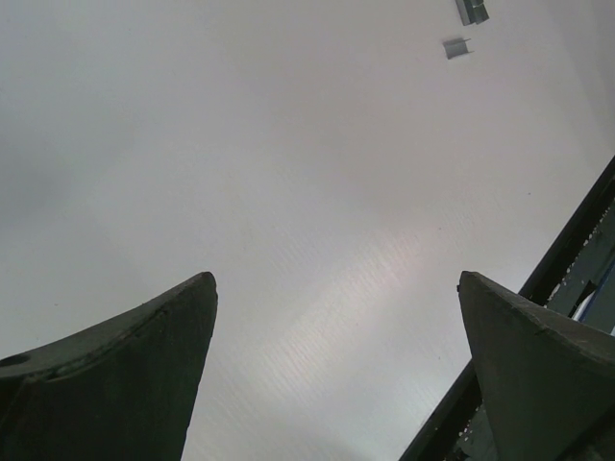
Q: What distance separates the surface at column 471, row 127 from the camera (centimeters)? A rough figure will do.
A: approximately 40 centimetres
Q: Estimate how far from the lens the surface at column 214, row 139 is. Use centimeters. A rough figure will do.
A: approximately 29 centimetres
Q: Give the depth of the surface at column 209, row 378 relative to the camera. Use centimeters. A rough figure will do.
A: approximately 28 centimetres
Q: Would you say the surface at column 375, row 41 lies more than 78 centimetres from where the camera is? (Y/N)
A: N
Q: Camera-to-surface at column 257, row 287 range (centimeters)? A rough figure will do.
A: approximately 29 centimetres
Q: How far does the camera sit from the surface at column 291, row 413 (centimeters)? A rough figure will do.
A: approximately 30 centimetres
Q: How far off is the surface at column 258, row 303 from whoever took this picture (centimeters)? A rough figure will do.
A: approximately 29 centimetres
